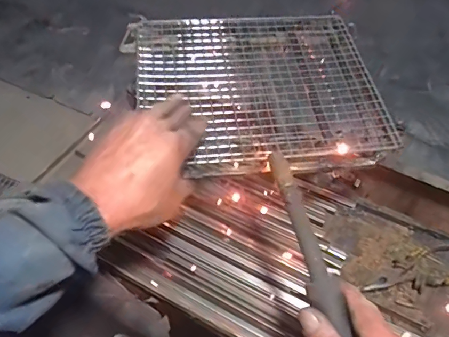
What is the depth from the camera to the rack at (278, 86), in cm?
53.0
